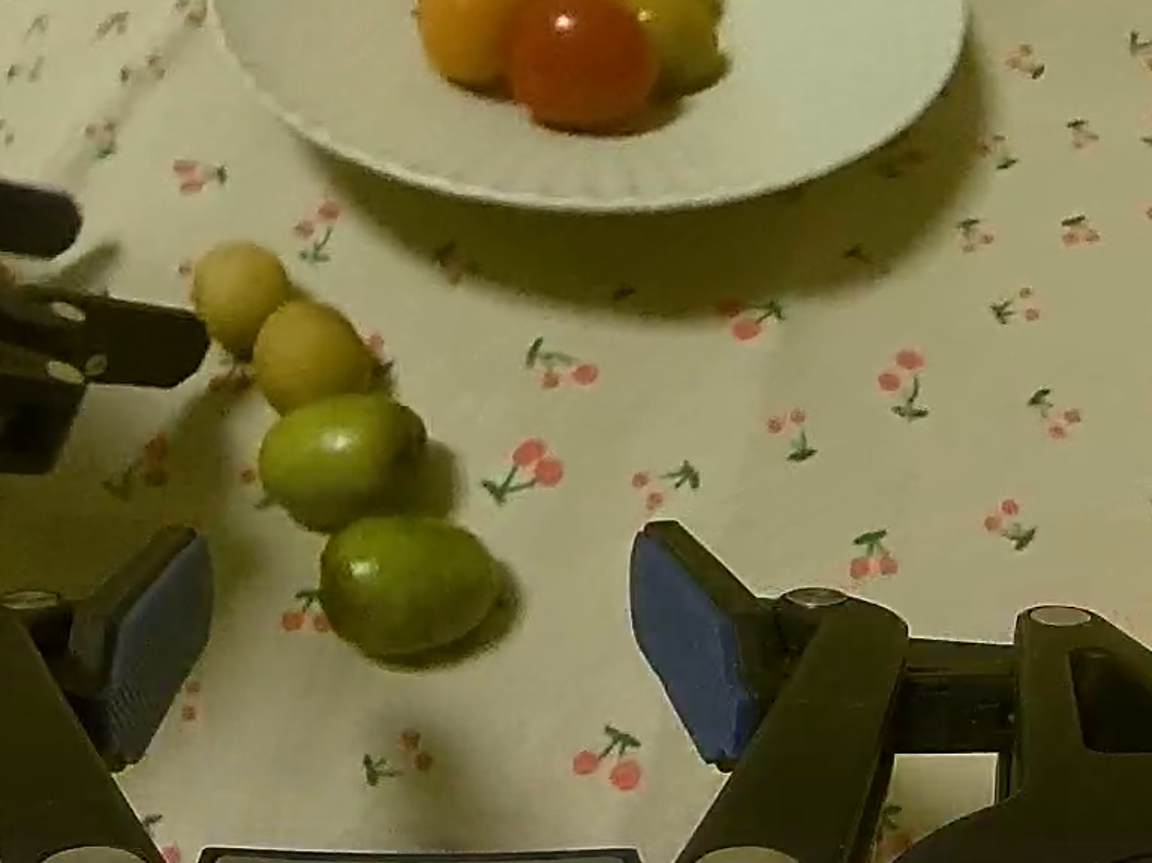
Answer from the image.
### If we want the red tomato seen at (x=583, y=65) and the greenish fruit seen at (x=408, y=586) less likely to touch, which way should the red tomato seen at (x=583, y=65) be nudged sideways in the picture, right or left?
right

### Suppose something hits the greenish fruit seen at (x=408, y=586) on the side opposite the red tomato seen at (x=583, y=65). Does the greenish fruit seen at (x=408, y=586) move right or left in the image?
right

